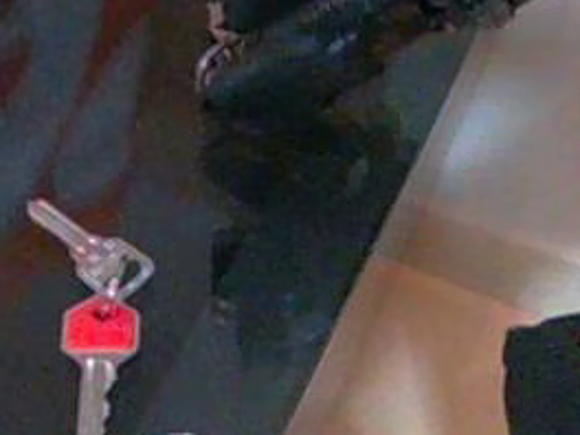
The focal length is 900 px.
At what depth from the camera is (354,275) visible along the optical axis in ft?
0.836

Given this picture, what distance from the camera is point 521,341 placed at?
10.4 centimetres

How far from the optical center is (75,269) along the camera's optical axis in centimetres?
24.9

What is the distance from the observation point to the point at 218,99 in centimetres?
27.1

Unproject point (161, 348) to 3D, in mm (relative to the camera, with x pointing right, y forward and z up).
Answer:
(-35, 238, -36)

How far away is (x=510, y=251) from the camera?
2.989 feet

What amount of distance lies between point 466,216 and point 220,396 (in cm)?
70.9

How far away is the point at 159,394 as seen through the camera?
9.14 inches

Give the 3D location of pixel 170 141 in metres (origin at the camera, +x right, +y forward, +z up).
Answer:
(-0.037, 0.273, 0.023)

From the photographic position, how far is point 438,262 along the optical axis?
2.957 ft

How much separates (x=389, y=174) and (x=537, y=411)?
17.3 centimetres

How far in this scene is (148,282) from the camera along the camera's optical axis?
0.247m

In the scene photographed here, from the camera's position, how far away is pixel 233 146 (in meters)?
0.272

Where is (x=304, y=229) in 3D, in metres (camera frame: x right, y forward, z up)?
(0.003, 0.260, -0.004)
